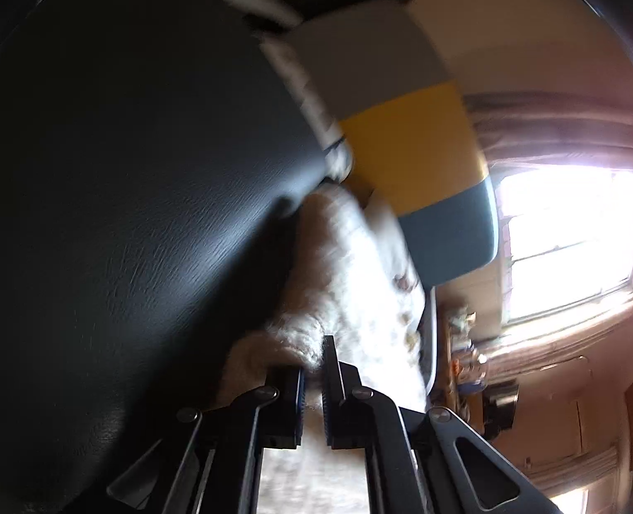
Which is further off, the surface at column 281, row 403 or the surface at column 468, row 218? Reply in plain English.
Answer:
Between the surface at column 281, row 403 and the surface at column 468, row 218, the greater distance from the camera belongs to the surface at column 468, row 218.
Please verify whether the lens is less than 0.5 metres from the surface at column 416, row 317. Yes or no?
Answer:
No.
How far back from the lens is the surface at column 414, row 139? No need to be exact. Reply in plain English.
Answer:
The depth at the surface at column 414, row 139 is 0.72 metres.
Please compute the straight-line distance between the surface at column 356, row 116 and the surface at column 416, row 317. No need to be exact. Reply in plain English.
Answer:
Straight-line distance, the surface at column 356, row 116 to the surface at column 416, row 317: 0.73 metres.
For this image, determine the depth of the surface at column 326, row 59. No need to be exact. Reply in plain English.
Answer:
Measured from the camera, the surface at column 326, row 59 is 0.61 metres away.
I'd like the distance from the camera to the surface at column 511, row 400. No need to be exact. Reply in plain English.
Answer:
The estimated depth of the surface at column 511, row 400 from the camera is 1.70 metres.
